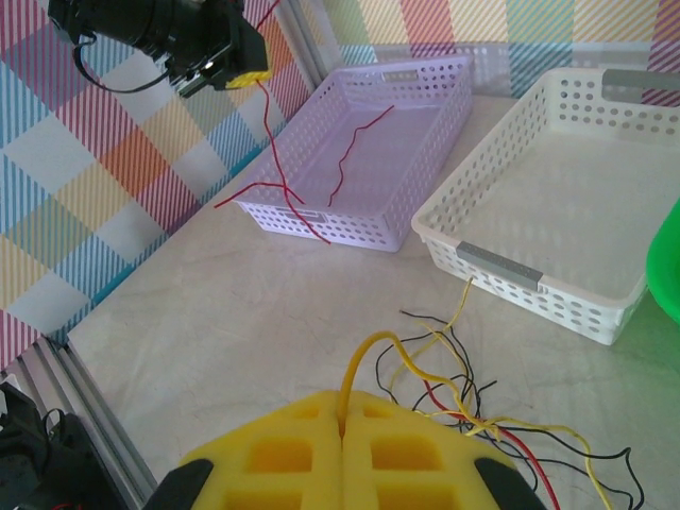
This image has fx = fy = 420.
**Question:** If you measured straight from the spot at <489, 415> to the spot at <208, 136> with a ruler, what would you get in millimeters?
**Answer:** 679

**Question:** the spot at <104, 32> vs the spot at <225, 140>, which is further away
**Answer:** spot at <225, 140>

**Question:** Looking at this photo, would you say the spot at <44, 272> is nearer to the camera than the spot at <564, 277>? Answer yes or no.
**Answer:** no

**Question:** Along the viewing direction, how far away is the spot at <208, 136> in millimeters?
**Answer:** 793

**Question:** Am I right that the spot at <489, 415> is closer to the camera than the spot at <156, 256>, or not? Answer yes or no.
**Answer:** yes

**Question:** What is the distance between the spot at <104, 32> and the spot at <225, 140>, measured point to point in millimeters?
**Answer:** 499

